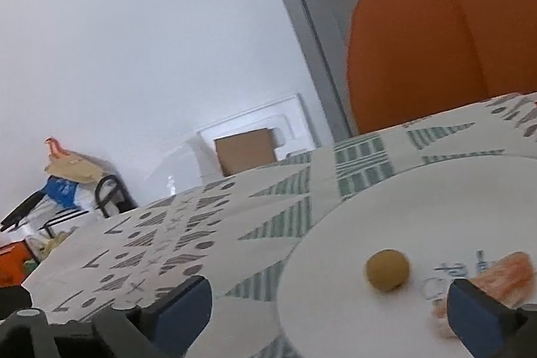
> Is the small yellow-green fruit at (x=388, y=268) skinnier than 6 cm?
yes
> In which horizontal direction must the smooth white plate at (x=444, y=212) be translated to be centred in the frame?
left
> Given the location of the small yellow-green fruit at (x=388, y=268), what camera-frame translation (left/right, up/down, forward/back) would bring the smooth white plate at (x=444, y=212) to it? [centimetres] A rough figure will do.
5 cm to the left, 3 cm down and 4 cm back
